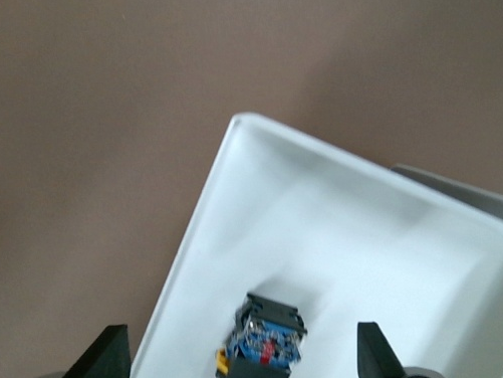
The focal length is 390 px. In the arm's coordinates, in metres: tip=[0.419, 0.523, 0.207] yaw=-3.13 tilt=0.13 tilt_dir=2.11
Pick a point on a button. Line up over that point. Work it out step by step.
Button: pixel (264, 347)
Where the gripper would land: (241, 270)
Offset right in the picture: about 0.011 m
Offset up in the picture: about -0.027 m
Picture right, in the arm's axes = (cos(yaw), sin(yaw)) = (cos(-3.13), sin(-3.13)) = (-1.000, -0.012)
Picture up, in the arm's axes = (-sin(yaw), cos(yaw)) = (0.012, -1.000)
Move = offset right * picture right + offset up * picture up = 0.011 * (-1.000, -0.012) + (-0.027) * (0.012, -1.000) = (-0.011, 0.027) m
Target = tip + move = (0.419, 0.523) + (-0.011, 0.027) = (0.408, 0.550) m
Distance to move = sqrt((-0.011)^2 + 0.027^2) = 0.029 m
Lined up to begin with (within 0.02 m)? 0.029 >= 0.02, so no
